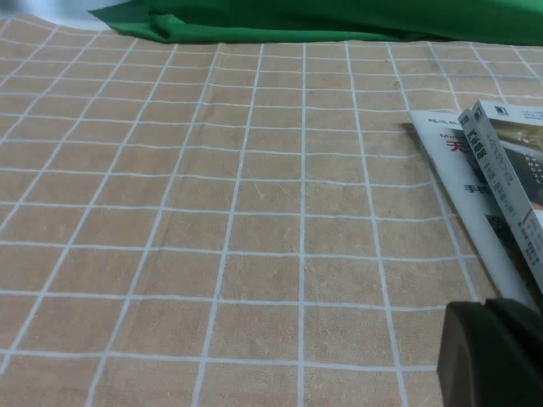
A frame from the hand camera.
Operator: Tell me which of the spot at (15,30) and the spot at (211,335) is more distant from the lens.
Robot: The spot at (15,30).
Operator: Determine whether the spot at (161,139) is located at a distance greater than 30 cm from the camera.
Robot: Yes.
Operator: closest to cam between the spot at (532,159) and the spot at (310,182)?
Robot: The spot at (532,159).
Operator: Pick the nearer of the spot at (493,68) and the spot at (276,350).
Robot: The spot at (276,350).
Operator: Report the point-to-point distance between the spot at (211,335) and the spot at (532,159). Roughly is fine.
Robot: 23 cm.
Operator: What is the direct line distance between the spot at (161,139) and the spot at (276,350)? Roughly is fine.
Robot: 25 cm.
